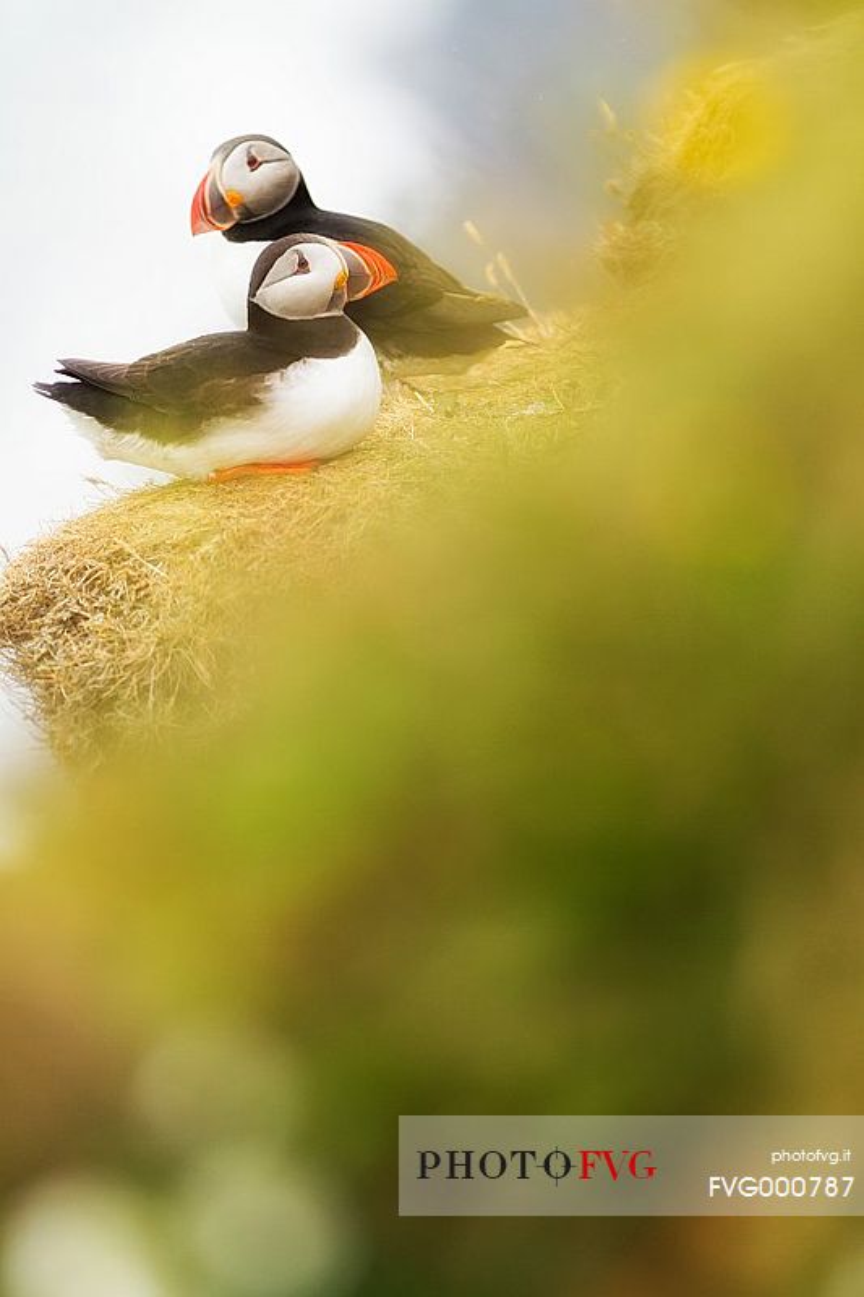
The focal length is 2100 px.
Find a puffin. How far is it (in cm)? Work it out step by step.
Location: (242, 381)
Endpoints: (89, 440), (362, 333)
Apparent size = √((362 − 89)² + (440 − 333)²) = 293 px
Real size ≈ 19.0 cm
Distance = focal length × real size / apparent size = 2100 × 19.0 / 293 = 136.2 cm
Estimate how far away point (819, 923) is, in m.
1.349
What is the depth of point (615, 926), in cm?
134.5
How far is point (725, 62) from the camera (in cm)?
137.4
